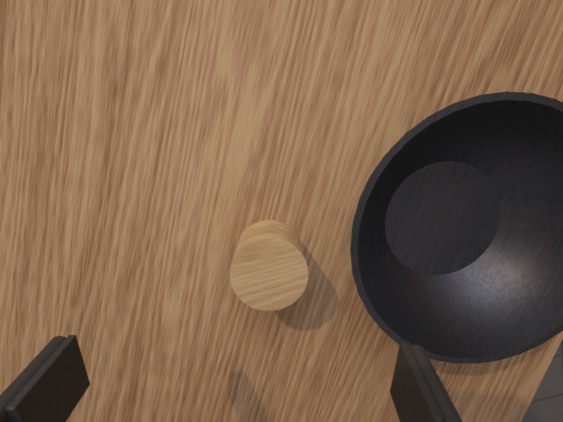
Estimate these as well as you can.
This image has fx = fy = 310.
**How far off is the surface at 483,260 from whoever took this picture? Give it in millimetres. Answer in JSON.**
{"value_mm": 170}

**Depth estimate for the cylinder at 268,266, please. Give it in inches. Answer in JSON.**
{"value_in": 5.4}

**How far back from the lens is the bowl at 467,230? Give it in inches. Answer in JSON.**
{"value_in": 6.6}

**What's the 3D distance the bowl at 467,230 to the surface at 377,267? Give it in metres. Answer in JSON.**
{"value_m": 0.056}

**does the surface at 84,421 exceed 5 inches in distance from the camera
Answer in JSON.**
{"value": true}

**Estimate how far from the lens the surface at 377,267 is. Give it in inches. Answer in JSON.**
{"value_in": 6.2}

